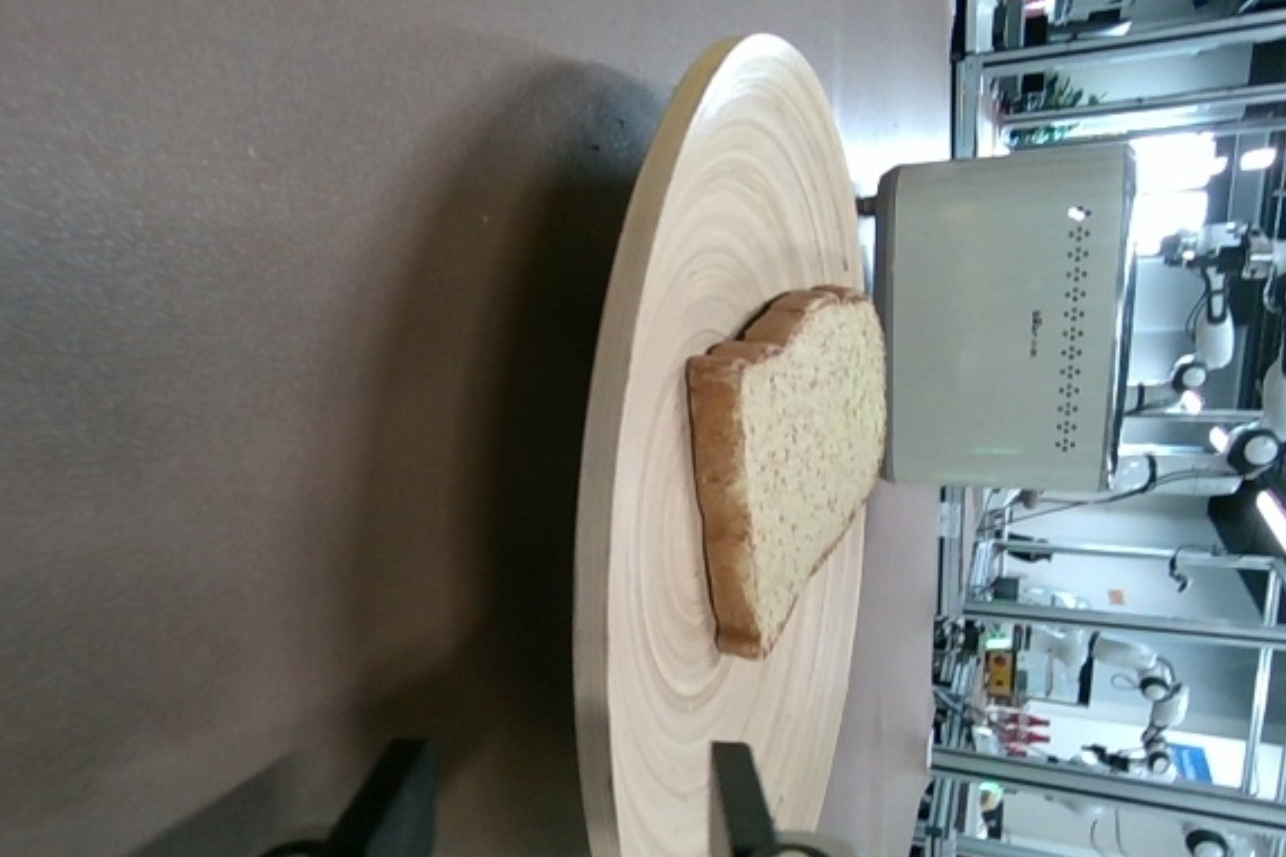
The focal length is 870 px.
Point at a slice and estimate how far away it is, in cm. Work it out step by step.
Position in the image: (784, 400)
Edges: (780, 298), (803, 588)
Apparent span = sqrt((803 - 780)**2 + (588 - 298)**2) = 291 px
Actual span ~ 11.6 cm
Distance = focal length * actual span / apparent span = 870 * 11.6 / 291 = 34.7 cm
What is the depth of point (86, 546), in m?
0.119
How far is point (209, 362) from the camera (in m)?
0.136
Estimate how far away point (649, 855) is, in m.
0.236
